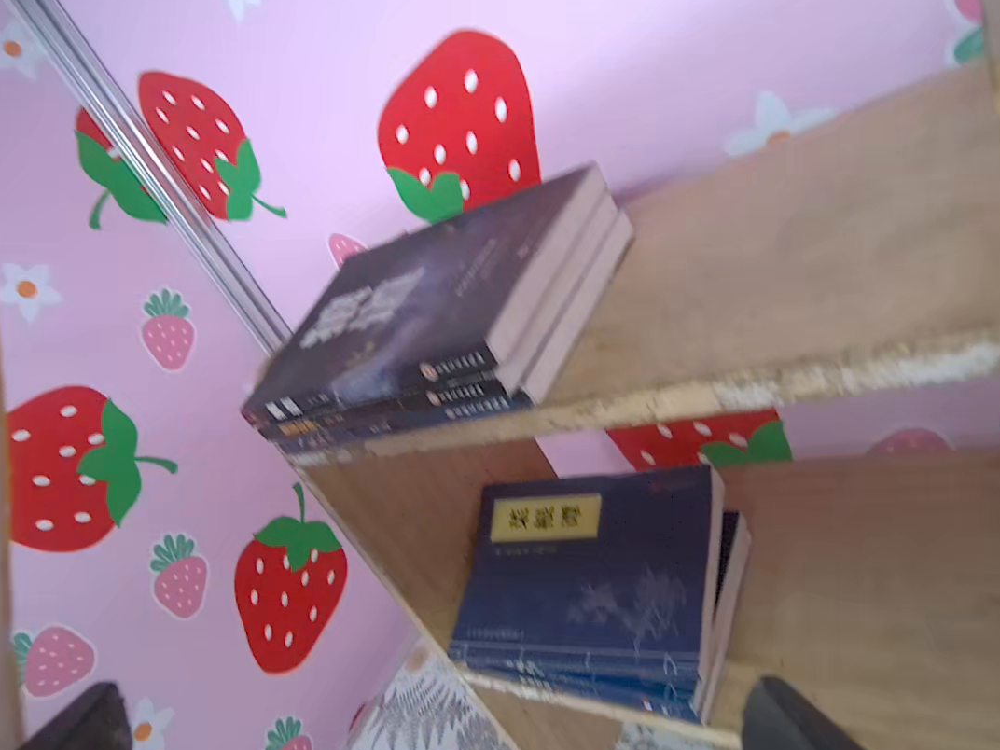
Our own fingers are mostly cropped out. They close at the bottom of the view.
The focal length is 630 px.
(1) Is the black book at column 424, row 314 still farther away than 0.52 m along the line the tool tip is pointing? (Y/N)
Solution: N
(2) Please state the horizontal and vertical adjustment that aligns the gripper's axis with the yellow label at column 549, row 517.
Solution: Right: 0.082 m, then down: 0.217 m
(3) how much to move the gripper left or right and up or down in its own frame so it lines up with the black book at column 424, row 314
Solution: Left: 0.008 m, then down: 0.032 m
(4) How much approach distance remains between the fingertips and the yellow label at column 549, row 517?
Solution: ~0.312 m
